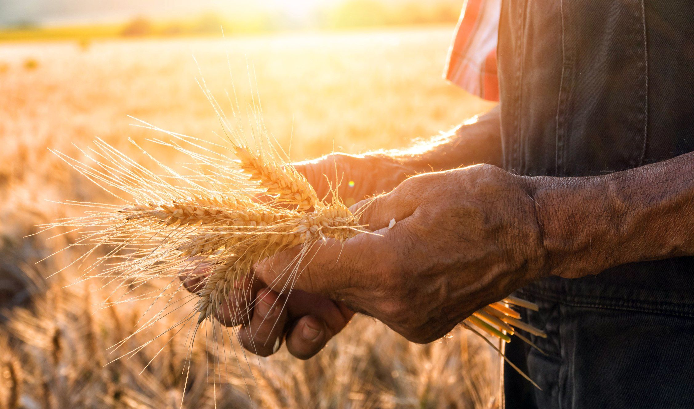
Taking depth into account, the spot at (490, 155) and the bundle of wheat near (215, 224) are 24.7 cm apart.
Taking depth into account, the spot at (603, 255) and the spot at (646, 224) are 3.0 cm apart.
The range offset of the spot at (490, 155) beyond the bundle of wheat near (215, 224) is 12.9 cm.
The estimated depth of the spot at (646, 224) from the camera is 36.6 cm.
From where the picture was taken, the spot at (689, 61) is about 39.0 cm away.
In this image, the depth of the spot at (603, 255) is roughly 37.6 cm.
